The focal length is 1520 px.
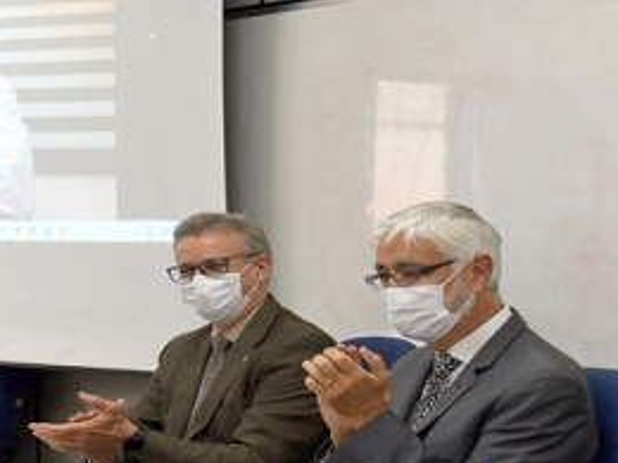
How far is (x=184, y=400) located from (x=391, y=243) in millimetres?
735

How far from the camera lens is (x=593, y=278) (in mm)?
3336

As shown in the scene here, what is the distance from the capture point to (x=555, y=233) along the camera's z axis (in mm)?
3425

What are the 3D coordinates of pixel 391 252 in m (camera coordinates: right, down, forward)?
(0.16, 0.04, 2.93)

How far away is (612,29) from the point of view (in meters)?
3.31

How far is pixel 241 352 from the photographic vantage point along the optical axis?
10.8 feet

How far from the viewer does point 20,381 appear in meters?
4.70

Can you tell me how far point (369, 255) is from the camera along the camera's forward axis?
3.91m

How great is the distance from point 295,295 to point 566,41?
1138mm

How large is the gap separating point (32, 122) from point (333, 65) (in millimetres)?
1077

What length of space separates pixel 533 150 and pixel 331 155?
727 millimetres

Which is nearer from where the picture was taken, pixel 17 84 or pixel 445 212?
pixel 445 212

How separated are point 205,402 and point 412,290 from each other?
68cm

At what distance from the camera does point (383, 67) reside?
3.89 m

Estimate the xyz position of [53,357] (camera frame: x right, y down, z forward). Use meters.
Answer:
(-0.75, 0.37, 4.52)

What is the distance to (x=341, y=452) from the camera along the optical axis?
2.55 m

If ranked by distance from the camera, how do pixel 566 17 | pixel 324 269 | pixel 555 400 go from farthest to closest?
pixel 324 269
pixel 566 17
pixel 555 400

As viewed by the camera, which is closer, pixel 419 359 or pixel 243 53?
pixel 419 359

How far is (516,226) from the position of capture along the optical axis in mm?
3515

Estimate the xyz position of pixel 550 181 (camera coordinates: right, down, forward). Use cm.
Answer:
(55, -11, 344)

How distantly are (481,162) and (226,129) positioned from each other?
1014 millimetres

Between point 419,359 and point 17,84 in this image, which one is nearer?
point 419,359

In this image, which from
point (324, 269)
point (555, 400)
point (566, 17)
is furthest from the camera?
point (324, 269)
